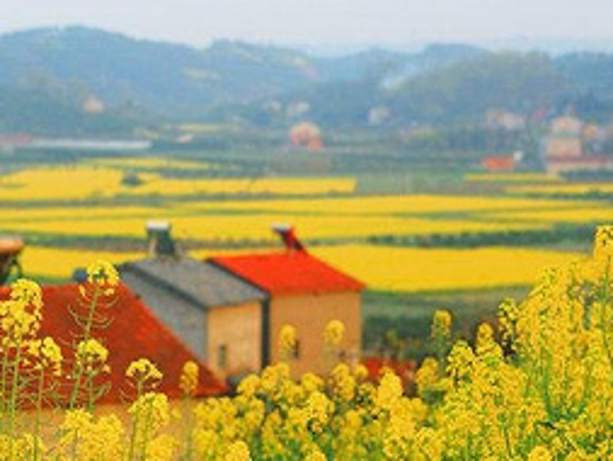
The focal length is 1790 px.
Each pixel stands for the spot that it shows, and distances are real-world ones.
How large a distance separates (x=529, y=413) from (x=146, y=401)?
2.61 metres

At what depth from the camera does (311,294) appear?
4777 centimetres

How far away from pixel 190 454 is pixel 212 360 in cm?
3170

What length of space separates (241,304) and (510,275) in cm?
2578

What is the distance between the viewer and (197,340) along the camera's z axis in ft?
142

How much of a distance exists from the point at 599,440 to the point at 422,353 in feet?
134

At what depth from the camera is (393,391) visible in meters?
9.83

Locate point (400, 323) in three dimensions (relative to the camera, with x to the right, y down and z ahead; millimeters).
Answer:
(3237, 3218, 62054)

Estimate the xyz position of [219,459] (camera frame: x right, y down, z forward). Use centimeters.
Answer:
(-61, 159, 1242)

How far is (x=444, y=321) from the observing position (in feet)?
45.5

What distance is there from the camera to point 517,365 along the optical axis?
11.5 meters

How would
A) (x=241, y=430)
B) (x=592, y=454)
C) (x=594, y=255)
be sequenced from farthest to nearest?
(x=241, y=430), (x=594, y=255), (x=592, y=454)

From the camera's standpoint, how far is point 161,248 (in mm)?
46126

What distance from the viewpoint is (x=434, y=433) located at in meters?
9.98

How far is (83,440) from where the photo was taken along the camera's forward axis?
7445mm

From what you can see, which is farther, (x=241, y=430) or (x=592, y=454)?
(x=241, y=430)

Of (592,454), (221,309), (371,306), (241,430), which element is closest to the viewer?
(592,454)

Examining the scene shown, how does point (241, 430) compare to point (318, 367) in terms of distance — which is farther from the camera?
point (318, 367)

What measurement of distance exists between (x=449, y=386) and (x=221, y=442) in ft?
9.20

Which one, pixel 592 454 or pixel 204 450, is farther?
pixel 204 450

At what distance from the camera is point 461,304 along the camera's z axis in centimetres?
6589

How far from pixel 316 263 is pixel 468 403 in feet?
130

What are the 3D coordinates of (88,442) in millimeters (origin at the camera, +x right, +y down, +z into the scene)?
(-913, 890, 7451)
